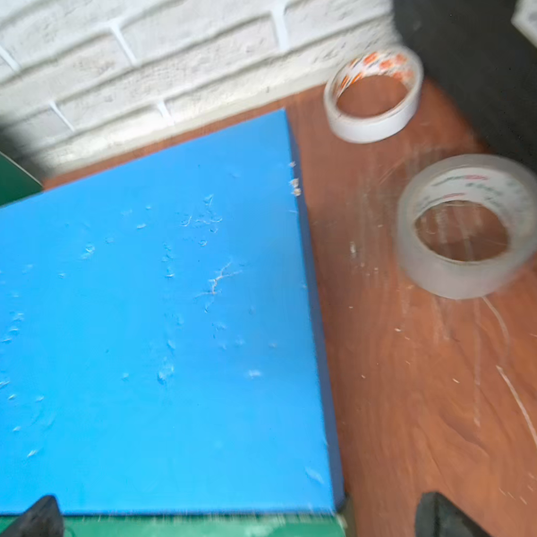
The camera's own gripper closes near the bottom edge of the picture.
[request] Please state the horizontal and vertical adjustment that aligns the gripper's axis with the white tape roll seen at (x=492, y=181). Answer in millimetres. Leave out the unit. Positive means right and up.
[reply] 191, 49
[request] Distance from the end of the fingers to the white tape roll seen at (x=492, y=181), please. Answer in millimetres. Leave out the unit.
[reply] 306
